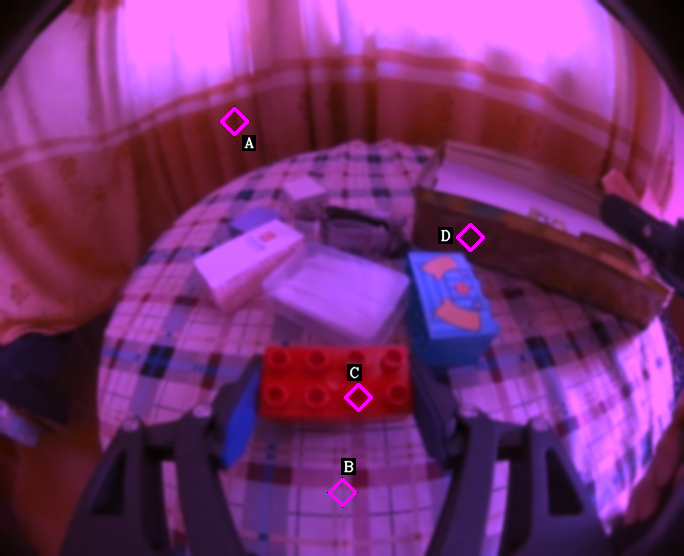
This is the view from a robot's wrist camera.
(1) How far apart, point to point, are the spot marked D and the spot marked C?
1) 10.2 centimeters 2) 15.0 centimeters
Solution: 2) 15.0 centimeters
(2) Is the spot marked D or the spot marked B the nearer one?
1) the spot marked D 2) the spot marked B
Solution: 2) the spot marked B
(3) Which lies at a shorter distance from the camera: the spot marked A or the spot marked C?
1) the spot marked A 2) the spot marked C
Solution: 2) the spot marked C
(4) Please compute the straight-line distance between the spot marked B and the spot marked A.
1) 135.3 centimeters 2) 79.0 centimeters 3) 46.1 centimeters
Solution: 2) 79.0 centimeters
